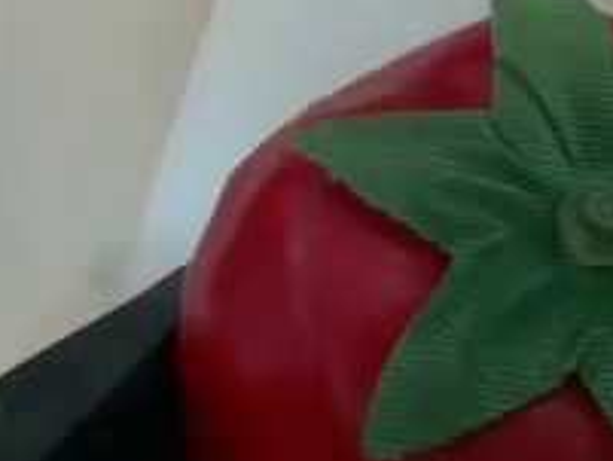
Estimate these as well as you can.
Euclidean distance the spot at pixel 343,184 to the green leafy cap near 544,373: 0.020 m
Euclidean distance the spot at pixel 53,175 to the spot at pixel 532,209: 0.132 m
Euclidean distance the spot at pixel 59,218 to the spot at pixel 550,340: 0.134 m
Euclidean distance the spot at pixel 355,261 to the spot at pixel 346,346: 0.006 m
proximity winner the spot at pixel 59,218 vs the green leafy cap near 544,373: the green leafy cap near 544,373
